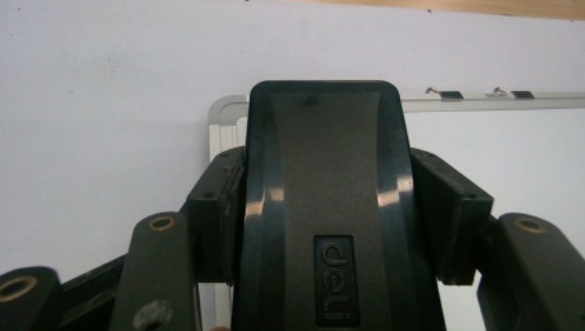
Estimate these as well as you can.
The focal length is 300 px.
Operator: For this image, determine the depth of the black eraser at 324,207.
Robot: It's about 3.2 in away.
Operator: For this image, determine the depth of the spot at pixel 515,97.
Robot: It's about 9.5 in away.
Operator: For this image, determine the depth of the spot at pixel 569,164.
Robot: It's about 8.5 in away.
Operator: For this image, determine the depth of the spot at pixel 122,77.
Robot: It's about 8.3 in away.
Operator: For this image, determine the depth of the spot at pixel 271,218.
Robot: It's about 3.2 in away.
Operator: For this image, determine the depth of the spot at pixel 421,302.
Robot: It's about 2.8 in away.
